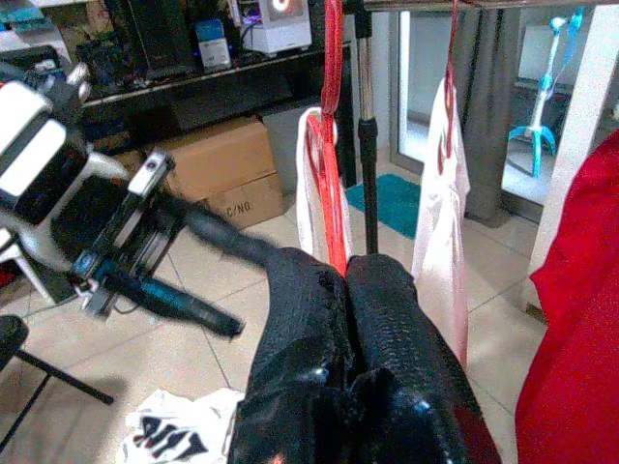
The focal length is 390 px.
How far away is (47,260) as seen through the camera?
184 millimetres

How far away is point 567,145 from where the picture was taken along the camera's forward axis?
2.950ft

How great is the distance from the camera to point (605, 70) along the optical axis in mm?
823

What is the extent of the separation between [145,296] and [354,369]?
0.472 ft

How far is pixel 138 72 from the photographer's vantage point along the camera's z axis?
1301mm

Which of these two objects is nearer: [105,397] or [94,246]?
[94,246]

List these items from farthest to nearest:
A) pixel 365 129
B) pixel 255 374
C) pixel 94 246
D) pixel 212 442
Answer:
pixel 212 442 > pixel 365 129 > pixel 94 246 > pixel 255 374

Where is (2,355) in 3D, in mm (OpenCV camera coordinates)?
(-657, 279, 834)

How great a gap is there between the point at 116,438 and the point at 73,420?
0.149 metres

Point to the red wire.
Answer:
(331,145)

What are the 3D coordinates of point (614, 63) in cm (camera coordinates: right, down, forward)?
(64.1, -34.0, 81.1)

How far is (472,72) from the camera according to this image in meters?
1.161

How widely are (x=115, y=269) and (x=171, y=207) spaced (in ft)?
0.136

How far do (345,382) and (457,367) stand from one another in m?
0.019

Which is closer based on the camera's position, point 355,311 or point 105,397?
point 355,311

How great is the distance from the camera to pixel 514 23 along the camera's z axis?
1.058m

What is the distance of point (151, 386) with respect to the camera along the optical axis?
1.060 metres

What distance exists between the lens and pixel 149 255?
0.202 meters
